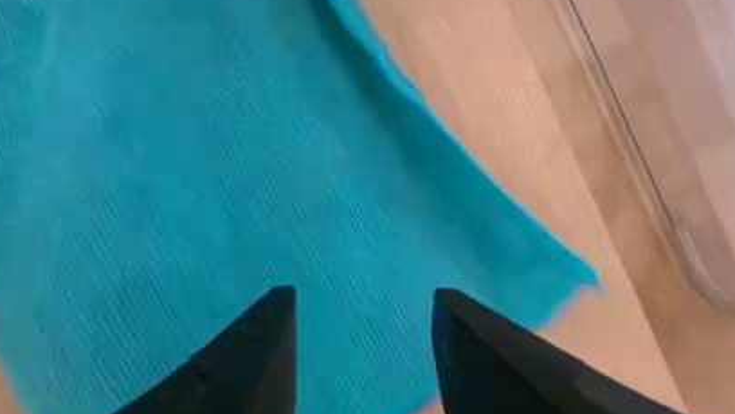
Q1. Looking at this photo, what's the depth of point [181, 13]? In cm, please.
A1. Approximately 17.8 centimetres.

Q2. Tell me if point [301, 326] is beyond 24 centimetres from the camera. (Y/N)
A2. N.

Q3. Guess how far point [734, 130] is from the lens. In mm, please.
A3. It's roughly 239 millimetres from the lens.

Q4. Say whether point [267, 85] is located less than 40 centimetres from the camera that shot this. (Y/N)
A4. Y.

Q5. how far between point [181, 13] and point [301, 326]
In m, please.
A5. Roughly 0.104 metres in a straight line.

